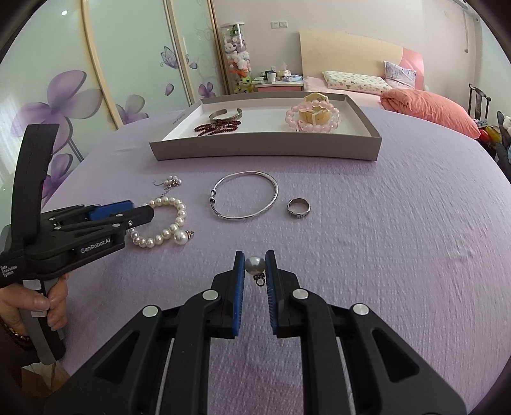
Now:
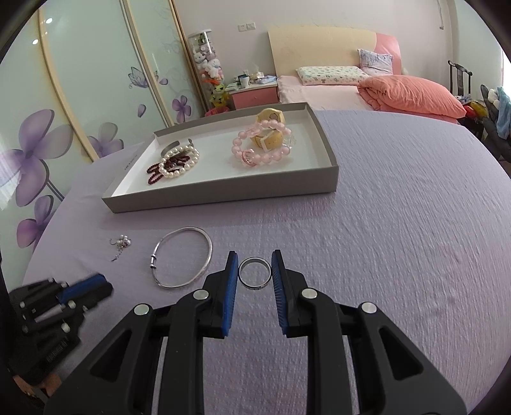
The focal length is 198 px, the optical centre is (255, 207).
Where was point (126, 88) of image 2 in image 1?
[157, 66]
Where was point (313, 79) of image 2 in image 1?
[339, 83]
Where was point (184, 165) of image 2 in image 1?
[235, 127]
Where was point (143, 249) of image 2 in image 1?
[198, 188]
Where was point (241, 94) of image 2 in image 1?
[267, 89]
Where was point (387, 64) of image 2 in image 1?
[410, 79]
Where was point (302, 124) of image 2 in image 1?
[342, 112]
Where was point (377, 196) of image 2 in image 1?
[407, 170]
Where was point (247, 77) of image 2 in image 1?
[274, 73]
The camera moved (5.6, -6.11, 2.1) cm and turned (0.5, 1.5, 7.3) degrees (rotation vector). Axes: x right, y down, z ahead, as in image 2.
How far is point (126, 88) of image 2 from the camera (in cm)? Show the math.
In image 1: (157, 66)
Lens distortion: too large to triangulate
Estimated depth: about 90.6 cm
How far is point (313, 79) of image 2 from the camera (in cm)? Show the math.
In image 1: (339, 83)
Lens distortion: too large to triangulate
Estimated depth: about 137.8 cm
